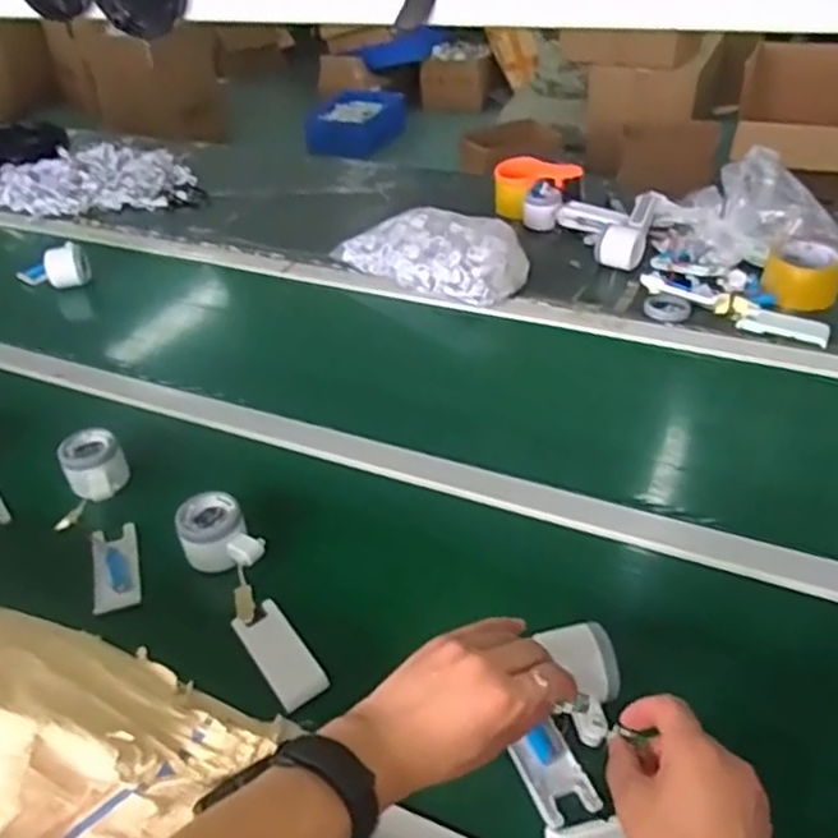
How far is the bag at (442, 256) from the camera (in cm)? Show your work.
Edges: (339, 244), (527, 280)
Actual span ≈ 27.7 cm
Apparent span = √((527 − 339)² + (280 − 244)²) = 191 px
Focal length ≈ 790 px
Depth = focal length × actual span ÷ apparent span = 790 × 27.7 ÷ 191 = 114.6 cm
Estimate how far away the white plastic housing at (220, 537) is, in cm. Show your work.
Edges: (177, 539), (263, 539)
Actual span ≈ 7.9 cm
Apparent span = 263 − 177 = 86 px
Depth = focal length × actual span ÷ apparent span = 790 × 7.9 ÷ 86 = 72.6 cm
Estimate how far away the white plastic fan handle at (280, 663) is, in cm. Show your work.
Edges: (236, 617), (297, 708)
Actual span ≈ 8.9 cm
Apparent span = √((297 − 236)² + (708 − 617)²) = 110 px
Depth = focal length × actual span ÷ apparent span = 790 × 8.9 ÷ 110 = 63.9 cm
